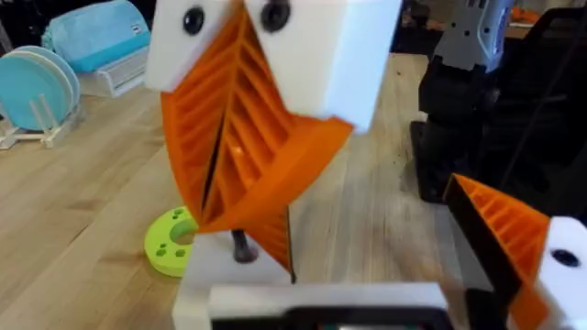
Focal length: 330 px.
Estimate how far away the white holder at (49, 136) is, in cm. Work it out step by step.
Real size ≈ 7.4 cm
Edges: (40, 94), (42, 143)
Size in the image = √((42 − 40)² + (143 − 94)²) = 49 px
Distance from the camera = focal length × real size ÷ size in the image = 330 × 7.4 ÷ 49 = 49.8 cm
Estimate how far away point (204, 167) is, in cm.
13.9
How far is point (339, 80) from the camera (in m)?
0.099
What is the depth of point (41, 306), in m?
0.304
